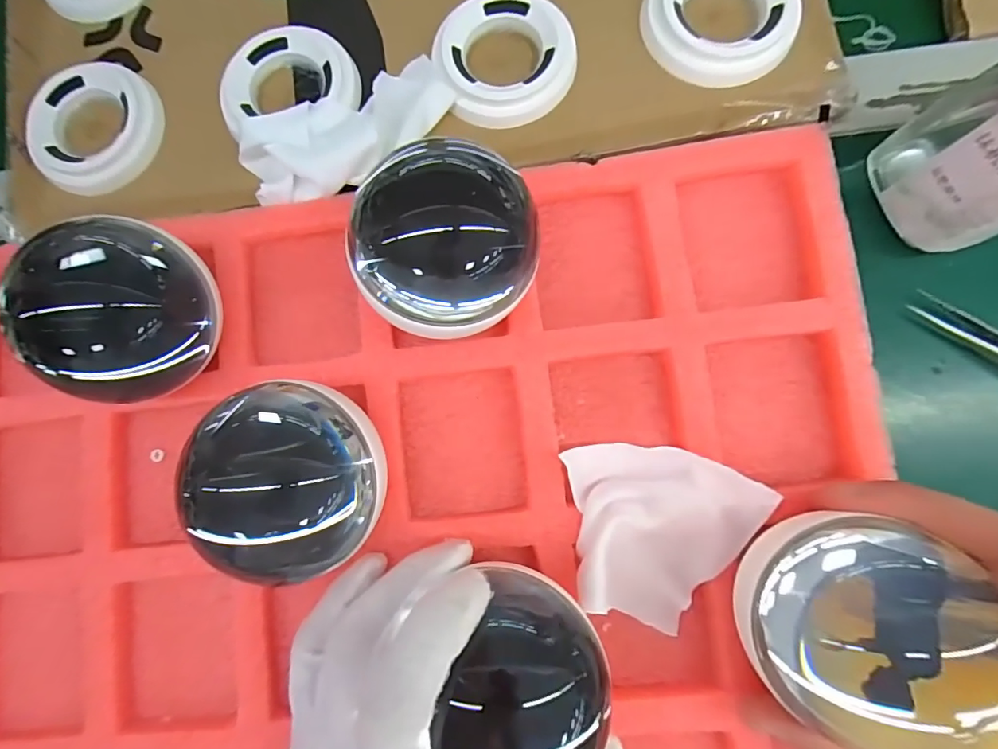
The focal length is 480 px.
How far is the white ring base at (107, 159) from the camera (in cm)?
25.9
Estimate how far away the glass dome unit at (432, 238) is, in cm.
19.6
